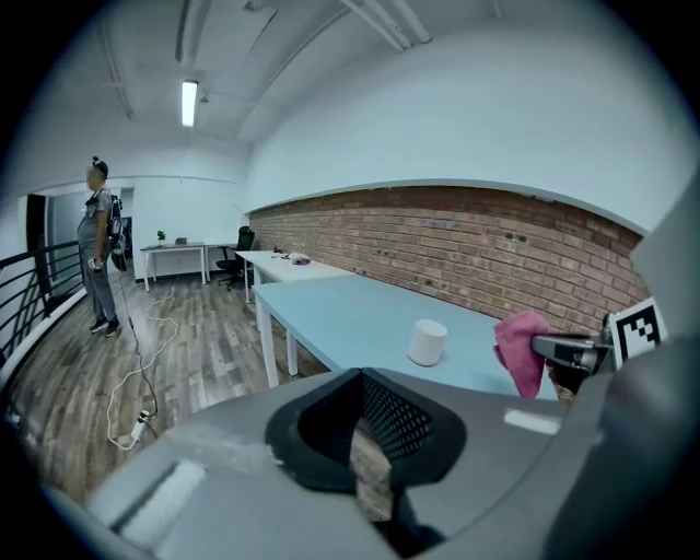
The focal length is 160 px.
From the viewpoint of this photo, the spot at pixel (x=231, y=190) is two hundred fifty-five centimetres away.
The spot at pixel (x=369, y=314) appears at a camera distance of sixty-two centimetres.
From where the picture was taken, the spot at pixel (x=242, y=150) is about two hundred forty centimetres away.
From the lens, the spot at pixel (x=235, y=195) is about two hundred sixty-four centimetres away.
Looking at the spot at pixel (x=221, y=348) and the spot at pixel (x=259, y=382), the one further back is the spot at pixel (x=221, y=348).
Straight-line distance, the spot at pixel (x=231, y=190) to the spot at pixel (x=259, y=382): three hundred fifty centimetres.
